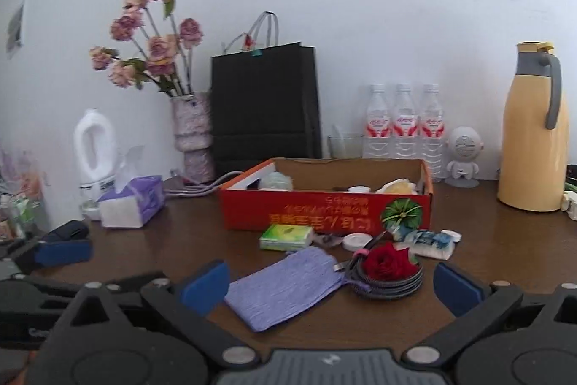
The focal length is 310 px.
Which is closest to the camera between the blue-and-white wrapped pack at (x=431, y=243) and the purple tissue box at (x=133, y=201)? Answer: the blue-and-white wrapped pack
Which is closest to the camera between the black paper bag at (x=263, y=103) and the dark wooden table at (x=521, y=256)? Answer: the dark wooden table
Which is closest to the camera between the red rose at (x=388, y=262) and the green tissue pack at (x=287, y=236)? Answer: the red rose
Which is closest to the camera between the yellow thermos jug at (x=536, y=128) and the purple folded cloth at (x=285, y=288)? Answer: the purple folded cloth
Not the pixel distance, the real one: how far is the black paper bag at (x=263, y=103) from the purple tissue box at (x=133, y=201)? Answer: 35.5cm
